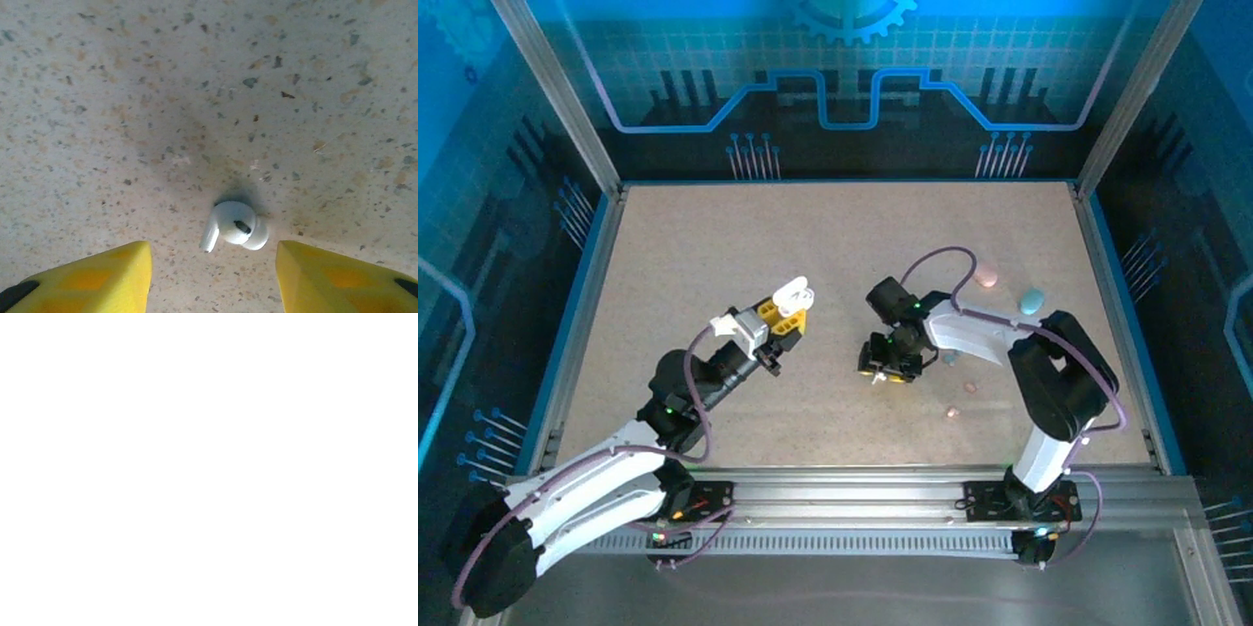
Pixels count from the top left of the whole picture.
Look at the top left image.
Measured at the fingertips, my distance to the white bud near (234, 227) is 1.3 centimeters.
